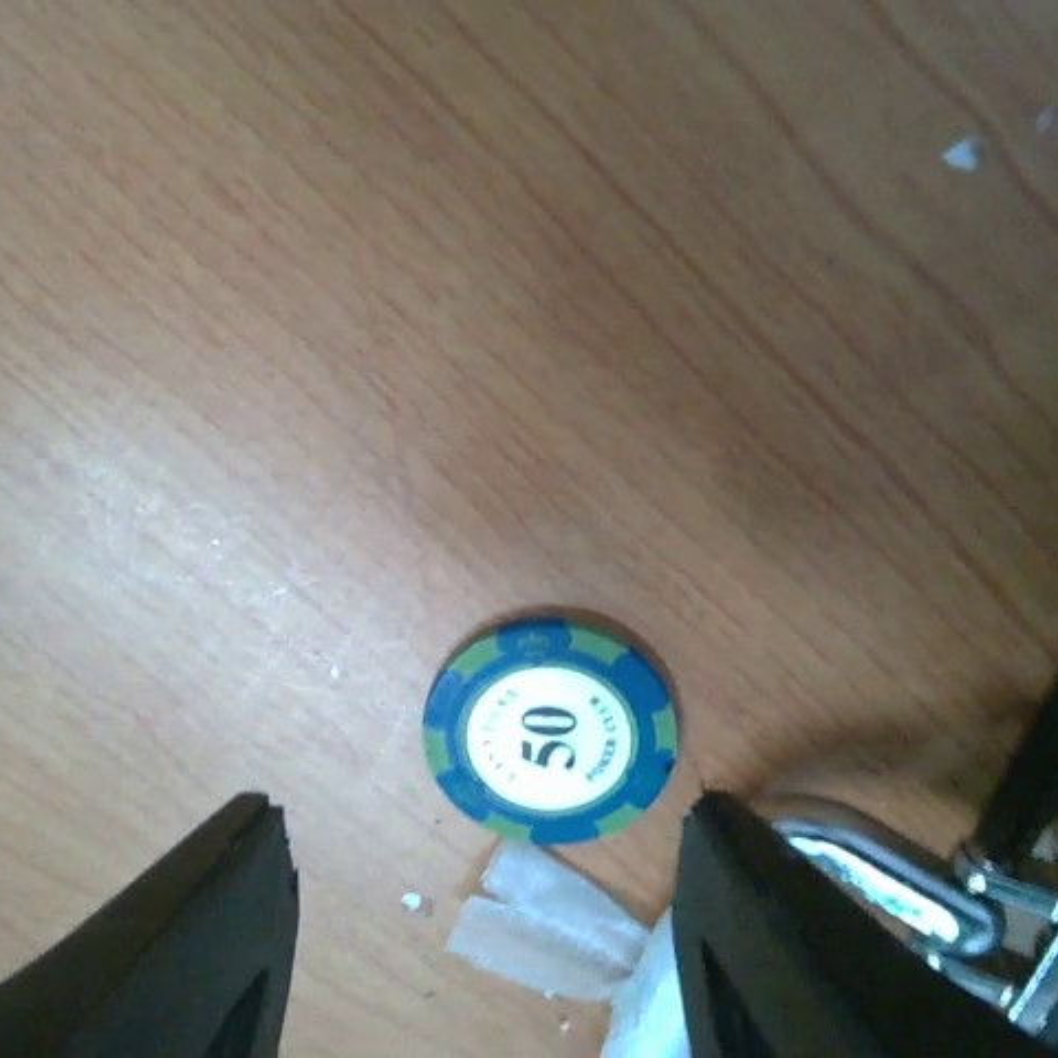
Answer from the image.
please estimate depth for the blue chip
Give it in mm. 133 mm
To grasp the blue chip, what opening width is needed (mm)? 39 mm
